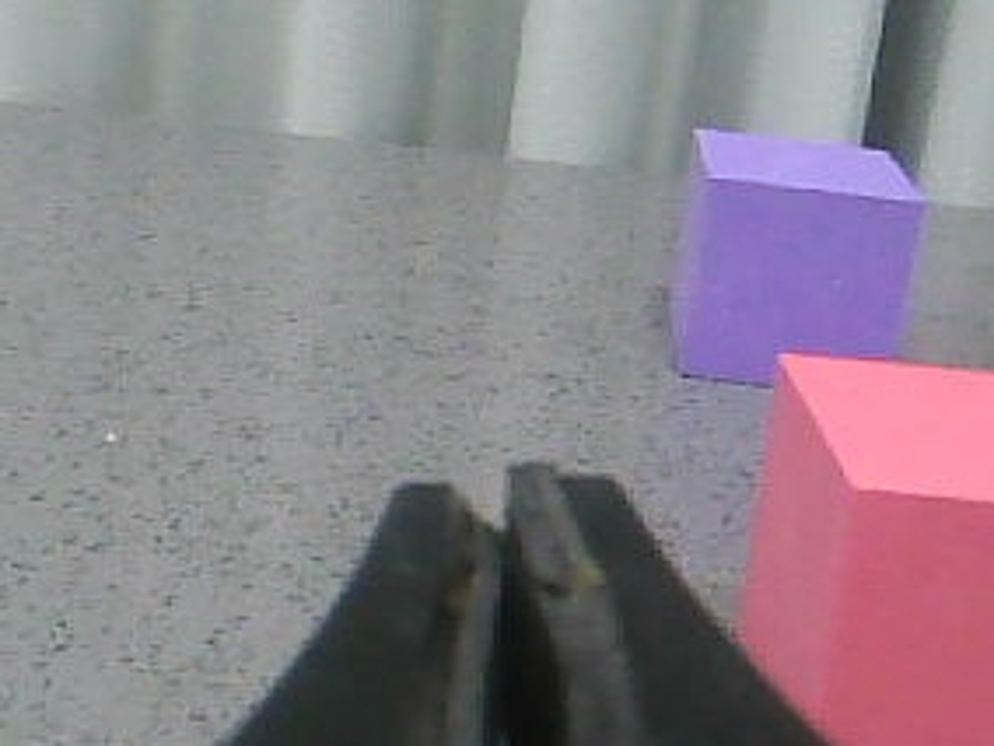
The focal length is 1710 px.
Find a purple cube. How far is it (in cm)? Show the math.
Position in the image: (799, 243)
Endpoints: (679, 247), (908, 279)
Size in the image = √((908 - 679)² + (279 - 247)²) = 231 px
True size ≈ 6.5 cm
Depth = focal length × true size / size in the image = 1710 × 6.5 / 231 = 48.1 cm
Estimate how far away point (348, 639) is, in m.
0.097
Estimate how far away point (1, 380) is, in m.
0.437
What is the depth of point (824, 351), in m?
0.488
